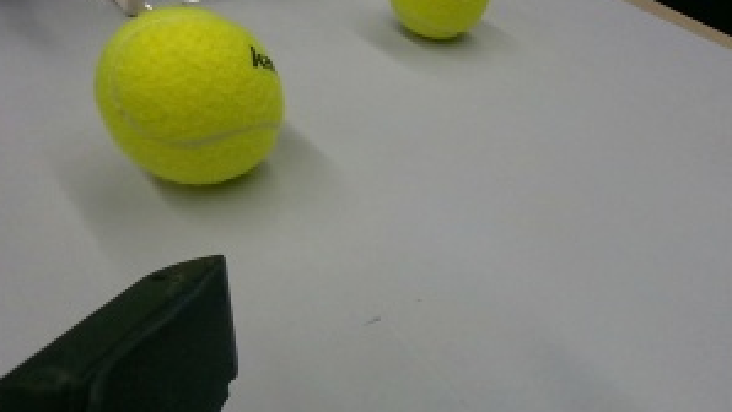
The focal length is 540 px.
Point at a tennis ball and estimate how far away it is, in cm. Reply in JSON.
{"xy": [187, 82], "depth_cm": 17.9}
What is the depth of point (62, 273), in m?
0.183
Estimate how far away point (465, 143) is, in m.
0.273
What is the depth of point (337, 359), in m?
0.176
